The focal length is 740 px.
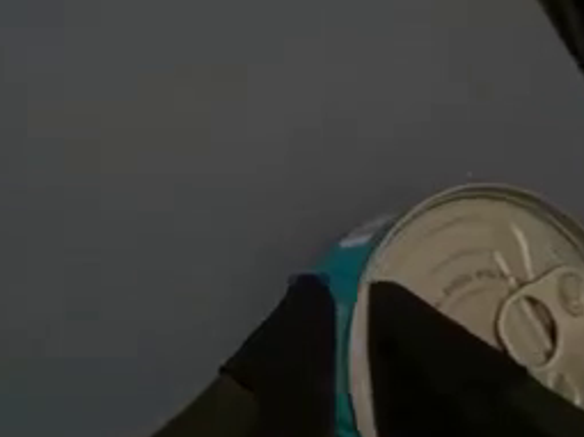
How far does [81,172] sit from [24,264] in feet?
0.081

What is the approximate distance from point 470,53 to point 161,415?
14.0cm

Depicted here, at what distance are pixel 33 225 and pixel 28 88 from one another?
32 millimetres

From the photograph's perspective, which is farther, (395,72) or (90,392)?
(395,72)

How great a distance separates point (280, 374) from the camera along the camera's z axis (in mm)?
75

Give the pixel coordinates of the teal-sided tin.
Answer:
[491,321]

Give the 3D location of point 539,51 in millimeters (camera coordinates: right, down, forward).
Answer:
(81, -55, 240)

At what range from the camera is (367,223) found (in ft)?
0.661

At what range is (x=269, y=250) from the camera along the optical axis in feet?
0.627

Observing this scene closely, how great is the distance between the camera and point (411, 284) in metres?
0.171

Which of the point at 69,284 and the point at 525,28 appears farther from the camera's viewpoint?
the point at 525,28

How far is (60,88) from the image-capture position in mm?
175

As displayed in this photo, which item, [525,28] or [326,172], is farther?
[525,28]

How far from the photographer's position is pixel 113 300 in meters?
0.173

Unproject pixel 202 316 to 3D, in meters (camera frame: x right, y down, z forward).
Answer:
(-0.022, 0.024, 0.182)

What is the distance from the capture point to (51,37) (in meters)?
0.176

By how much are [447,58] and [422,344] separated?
15.7 cm

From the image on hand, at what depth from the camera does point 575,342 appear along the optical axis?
0.189 metres
